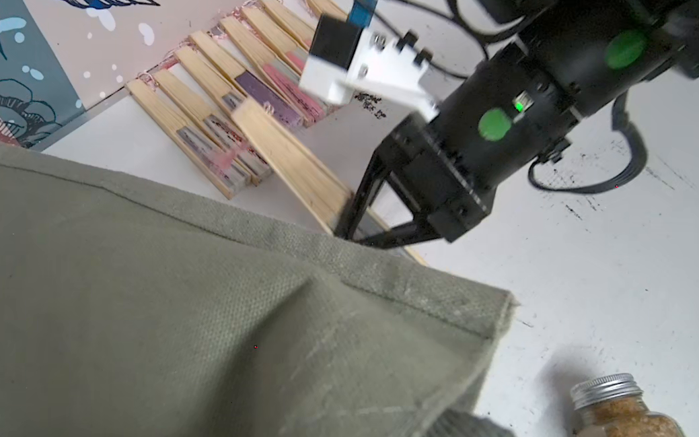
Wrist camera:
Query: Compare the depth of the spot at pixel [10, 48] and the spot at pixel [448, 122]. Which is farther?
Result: spot at pixel [10, 48]
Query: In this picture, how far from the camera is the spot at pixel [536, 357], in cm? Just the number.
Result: 39.8
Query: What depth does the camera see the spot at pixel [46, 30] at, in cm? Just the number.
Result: 44.6
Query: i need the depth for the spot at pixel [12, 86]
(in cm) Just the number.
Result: 44.2
